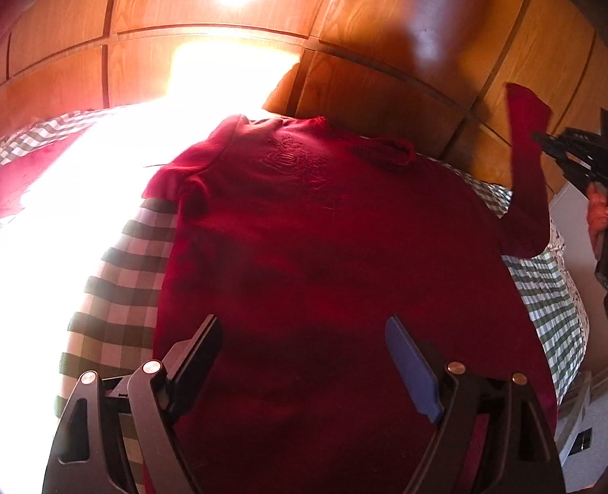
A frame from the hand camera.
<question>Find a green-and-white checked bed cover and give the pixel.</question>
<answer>120,275</answer>
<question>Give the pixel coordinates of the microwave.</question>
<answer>I can't spot any microwave.</answer>
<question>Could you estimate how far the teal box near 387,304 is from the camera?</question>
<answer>The camera can't see the teal box from here.</answer>
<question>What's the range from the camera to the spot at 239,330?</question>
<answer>14.4 cm</answer>
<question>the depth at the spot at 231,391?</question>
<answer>11.9 cm</answer>
